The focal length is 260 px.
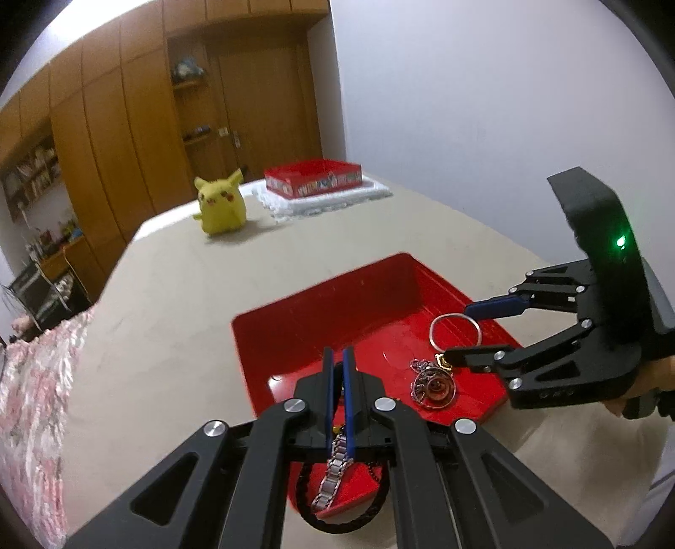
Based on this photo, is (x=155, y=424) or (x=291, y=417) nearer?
(x=291, y=417)

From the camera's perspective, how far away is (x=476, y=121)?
871 millimetres

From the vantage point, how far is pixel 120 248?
157.9cm

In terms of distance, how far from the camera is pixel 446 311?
31.4 centimetres

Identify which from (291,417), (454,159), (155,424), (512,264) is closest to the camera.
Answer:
(291,417)

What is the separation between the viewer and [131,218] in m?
1.523

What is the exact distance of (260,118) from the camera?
207.5 cm

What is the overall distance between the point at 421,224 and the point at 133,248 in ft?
2.968

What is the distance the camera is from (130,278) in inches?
20.26

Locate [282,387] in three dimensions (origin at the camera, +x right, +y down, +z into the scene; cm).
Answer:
(-6.4, 11.6, 28.1)

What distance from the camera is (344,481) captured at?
192 mm

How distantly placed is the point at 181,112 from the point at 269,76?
97.0cm

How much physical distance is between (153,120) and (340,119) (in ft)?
5.092

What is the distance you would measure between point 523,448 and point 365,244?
437mm

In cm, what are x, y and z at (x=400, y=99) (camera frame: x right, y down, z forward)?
(37.5, -112.4, 121.8)

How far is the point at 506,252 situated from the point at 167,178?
2.095 m

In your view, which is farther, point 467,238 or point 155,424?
point 467,238

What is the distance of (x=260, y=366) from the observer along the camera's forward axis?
293 mm

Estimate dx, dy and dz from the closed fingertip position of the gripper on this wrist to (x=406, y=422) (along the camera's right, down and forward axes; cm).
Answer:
(2.1, 0.6, -6.2)

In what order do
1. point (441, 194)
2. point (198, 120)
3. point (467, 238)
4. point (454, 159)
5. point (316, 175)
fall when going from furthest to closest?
point (198, 120) > point (441, 194) > point (454, 159) > point (316, 175) > point (467, 238)

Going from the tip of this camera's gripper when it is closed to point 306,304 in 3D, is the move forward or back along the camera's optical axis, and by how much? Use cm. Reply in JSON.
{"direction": "forward", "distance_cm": 19.0}

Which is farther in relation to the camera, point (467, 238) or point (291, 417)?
point (467, 238)

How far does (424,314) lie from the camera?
34.7 cm

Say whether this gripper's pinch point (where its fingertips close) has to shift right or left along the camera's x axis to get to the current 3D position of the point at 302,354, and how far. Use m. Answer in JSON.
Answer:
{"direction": "left", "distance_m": 0.044}

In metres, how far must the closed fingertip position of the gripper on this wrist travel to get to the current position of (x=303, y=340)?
0.207

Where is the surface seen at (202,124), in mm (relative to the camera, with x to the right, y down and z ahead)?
(-1091, -1311, 1581)

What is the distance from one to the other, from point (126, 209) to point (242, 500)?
7.448 feet
